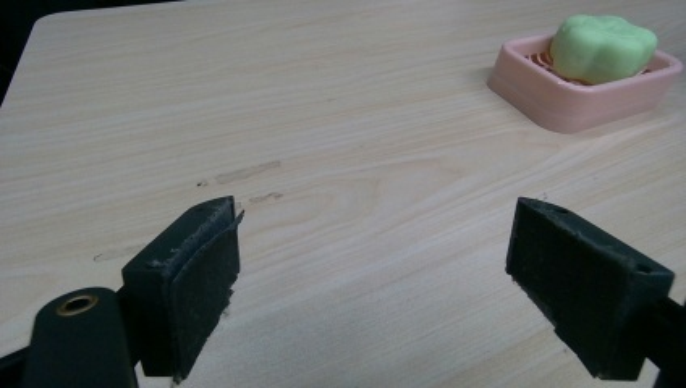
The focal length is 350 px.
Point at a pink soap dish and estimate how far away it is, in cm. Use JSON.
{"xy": [565, 105], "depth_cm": 24.2}
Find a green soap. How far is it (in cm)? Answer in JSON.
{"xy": [601, 46], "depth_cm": 24.9}
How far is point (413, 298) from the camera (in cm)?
16.3
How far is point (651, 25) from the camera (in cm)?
40.0
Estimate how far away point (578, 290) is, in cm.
7.4
